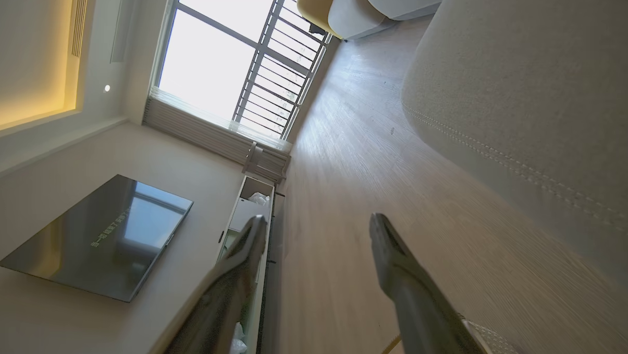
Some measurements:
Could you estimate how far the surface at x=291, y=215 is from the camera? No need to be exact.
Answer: 91 in.
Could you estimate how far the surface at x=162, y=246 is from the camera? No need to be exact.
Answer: 73 in.
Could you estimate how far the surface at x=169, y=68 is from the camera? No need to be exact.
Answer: 129 in.
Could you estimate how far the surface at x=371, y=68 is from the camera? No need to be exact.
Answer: 67 in.
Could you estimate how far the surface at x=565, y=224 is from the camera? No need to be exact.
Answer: 6 in.
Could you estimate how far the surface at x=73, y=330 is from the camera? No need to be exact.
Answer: 49 in.
